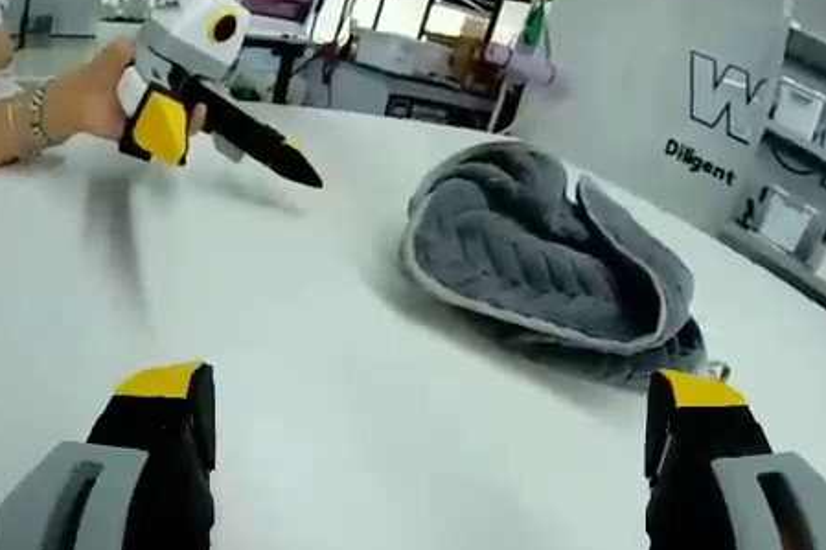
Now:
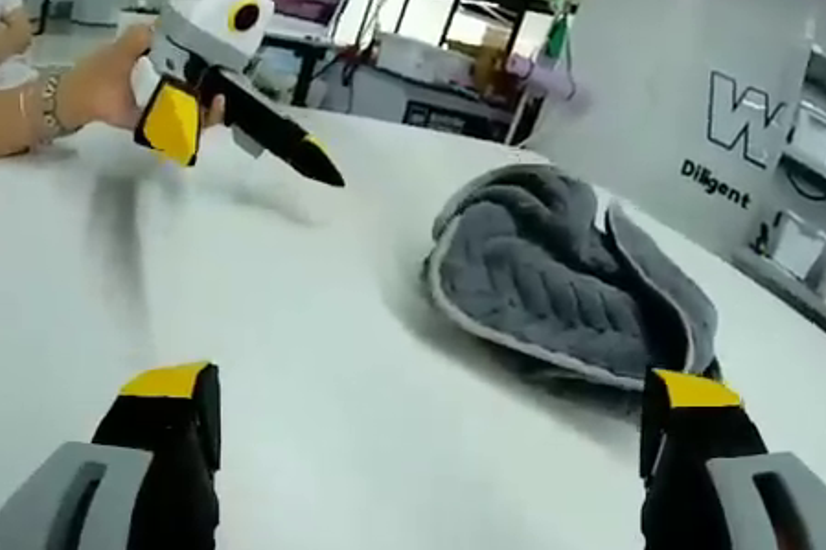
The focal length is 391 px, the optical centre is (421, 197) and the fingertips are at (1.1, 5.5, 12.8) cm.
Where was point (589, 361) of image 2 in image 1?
[562, 324]
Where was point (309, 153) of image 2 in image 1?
[289, 156]
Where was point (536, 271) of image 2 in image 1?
[508, 242]
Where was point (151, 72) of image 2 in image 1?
[138, 81]
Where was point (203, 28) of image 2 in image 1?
[184, 39]
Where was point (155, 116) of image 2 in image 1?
[144, 122]
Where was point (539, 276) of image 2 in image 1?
[511, 247]
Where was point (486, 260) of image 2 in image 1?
[459, 232]
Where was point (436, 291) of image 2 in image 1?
[411, 263]
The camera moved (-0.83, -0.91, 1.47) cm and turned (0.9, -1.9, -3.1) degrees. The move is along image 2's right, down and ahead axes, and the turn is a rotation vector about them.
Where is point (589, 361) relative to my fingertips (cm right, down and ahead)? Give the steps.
In image 1: (562, 324)
Lens distortion: too large to triangulate
Estimated depth ≈ 18.9 cm
Right of the camera ≈ 9.3 cm
Down from the camera ≈ 9.1 cm
Offset = (right, down, depth) - fingertips = (9.3, 9.1, 18.9) - (1.1, 5.5, 12.8) = (8.2, 3.6, 6.1) cm
Would closing now pinch that exact spot? no
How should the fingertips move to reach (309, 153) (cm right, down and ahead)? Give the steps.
In image 1: (289, 156)
Lens distortion: small
With the camera's turn undone = (289, 156) rotated by (-0.9, 1.9, 3.1) degrees = (306, 156)
Disparity in x = 306 - 309 = -3 px, too small to triangulate
Estimated depth ≈ 29.4 cm
Right of the camera ≈ -8.7 cm
Down from the camera ≈ -3.4 cm
Offset = (right, down, depth) - fingertips = (-8.7, -3.4, 29.4) - (1.1, 5.5, 12.8) = (-9.8, -8.9, 16.6) cm
Would closing now pinch that exact spot? no
